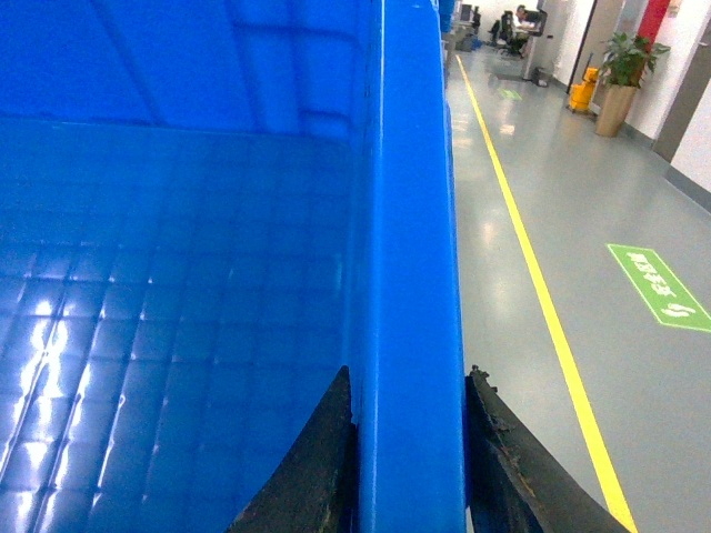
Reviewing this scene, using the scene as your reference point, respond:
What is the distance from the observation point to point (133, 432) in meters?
0.209

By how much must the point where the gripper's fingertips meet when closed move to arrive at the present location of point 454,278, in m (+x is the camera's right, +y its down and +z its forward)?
(0.008, -0.022, -0.020)

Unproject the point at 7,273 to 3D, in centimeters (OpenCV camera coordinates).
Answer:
(-19.5, -0.1, 24.2)

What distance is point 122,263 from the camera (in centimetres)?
24.5

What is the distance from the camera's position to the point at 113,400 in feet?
0.711

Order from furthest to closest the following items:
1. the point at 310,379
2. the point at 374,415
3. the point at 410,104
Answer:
the point at 310,379 > the point at 410,104 > the point at 374,415

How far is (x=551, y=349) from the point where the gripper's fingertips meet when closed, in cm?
186.7

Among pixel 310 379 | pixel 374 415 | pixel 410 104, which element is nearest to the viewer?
pixel 374 415

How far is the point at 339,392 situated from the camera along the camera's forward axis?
0.253 ft

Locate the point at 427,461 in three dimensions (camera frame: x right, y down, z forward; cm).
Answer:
(1.0, 2.9, 7.0)

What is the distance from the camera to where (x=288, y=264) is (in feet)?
0.816

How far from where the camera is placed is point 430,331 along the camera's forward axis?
0.257 ft

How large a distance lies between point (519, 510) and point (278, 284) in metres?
0.194

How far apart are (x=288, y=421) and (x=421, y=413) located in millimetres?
151

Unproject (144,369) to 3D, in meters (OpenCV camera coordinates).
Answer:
(-0.109, 0.047, 0.220)

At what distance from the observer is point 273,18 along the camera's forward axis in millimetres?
209

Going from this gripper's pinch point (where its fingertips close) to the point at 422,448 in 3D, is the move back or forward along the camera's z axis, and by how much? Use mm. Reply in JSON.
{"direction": "back", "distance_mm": 31}

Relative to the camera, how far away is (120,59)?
23.4 centimetres

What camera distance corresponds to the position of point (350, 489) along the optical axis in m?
0.074

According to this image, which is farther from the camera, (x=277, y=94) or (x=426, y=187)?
(x=277, y=94)

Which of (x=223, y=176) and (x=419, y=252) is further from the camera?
(x=223, y=176)

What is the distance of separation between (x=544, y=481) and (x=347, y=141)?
24.9 cm

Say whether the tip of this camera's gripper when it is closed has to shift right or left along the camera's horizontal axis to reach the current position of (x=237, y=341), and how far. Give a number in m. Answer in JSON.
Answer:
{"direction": "left", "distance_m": 0.074}

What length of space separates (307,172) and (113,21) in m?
0.121

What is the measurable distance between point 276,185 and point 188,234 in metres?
0.059

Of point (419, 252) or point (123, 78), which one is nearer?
point (419, 252)

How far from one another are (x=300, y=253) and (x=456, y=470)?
196 millimetres
